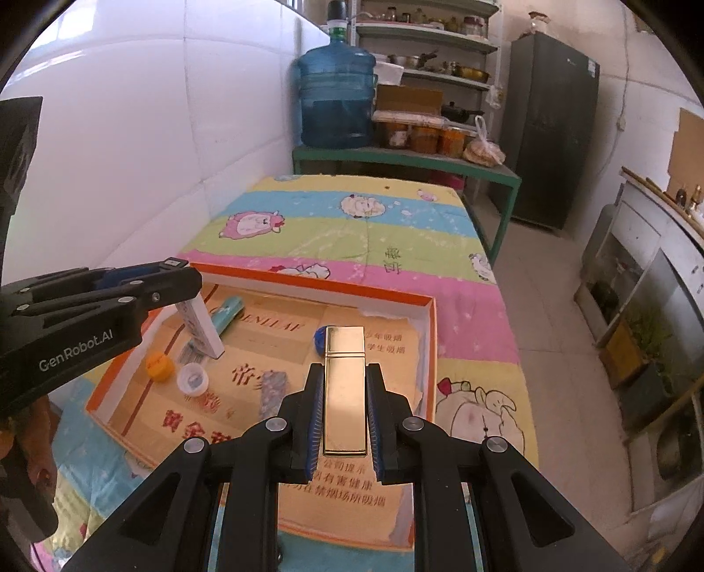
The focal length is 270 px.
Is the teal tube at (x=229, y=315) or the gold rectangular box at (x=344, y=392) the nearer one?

The gold rectangular box.

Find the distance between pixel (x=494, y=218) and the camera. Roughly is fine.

168cm.

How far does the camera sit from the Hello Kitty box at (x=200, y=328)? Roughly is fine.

16cm.

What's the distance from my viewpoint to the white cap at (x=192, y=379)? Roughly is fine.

21cm.

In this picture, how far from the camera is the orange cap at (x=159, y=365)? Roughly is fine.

22cm.

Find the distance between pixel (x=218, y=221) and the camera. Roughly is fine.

47cm.

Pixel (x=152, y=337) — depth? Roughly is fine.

25cm.

